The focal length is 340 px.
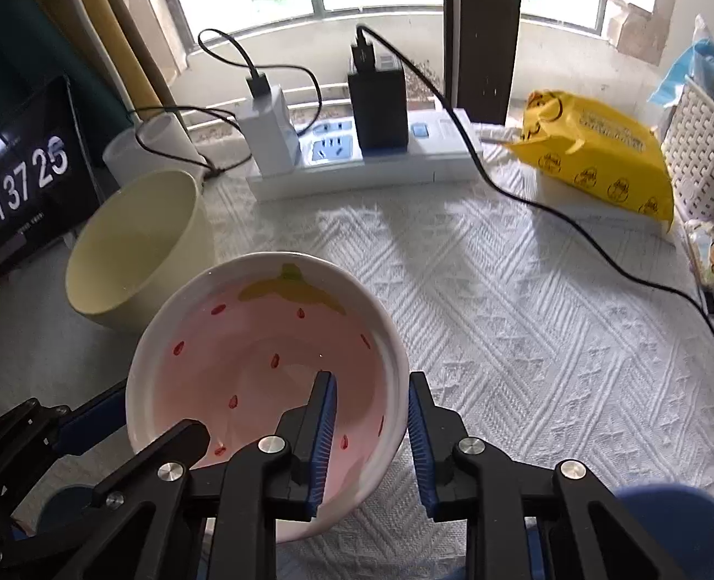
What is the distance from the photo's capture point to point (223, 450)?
0.144m

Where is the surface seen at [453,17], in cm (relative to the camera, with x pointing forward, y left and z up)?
(27.4, -10.3, 30.2)

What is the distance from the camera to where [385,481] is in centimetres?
15.4

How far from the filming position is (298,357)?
6.59 inches

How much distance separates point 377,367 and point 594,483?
90 mm

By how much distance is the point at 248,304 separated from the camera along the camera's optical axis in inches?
6.38

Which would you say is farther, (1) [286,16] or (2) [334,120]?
(1) [286,16]

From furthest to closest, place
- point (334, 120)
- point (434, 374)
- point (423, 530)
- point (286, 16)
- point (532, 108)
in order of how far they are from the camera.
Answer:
1. point (286, 16)
2. point (334, 120)
3. point (532, 108)
4. point (434, 374)
5. point (423, 530)

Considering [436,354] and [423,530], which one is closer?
[423,530]

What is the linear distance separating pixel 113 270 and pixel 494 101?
42.2 cm

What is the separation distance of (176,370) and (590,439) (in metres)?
0.221

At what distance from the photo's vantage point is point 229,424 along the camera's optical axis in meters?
0.155

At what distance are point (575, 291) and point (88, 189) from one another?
1.474 ft

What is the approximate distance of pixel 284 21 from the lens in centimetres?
131.9

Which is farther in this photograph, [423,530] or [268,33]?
[268,33]

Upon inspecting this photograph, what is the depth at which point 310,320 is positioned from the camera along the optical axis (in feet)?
0.529

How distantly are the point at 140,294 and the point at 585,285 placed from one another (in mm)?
271

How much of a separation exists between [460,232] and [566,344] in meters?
0.103

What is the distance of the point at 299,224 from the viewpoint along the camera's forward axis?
24.6cm

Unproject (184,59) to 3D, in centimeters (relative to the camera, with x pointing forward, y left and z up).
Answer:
(138.8, 97.3, 128.4)

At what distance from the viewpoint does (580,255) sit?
19.9cm

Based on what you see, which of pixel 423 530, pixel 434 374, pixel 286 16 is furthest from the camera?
pixel 286 16

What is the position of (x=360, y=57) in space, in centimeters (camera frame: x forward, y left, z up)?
(18.4, -0.1, 15.2)
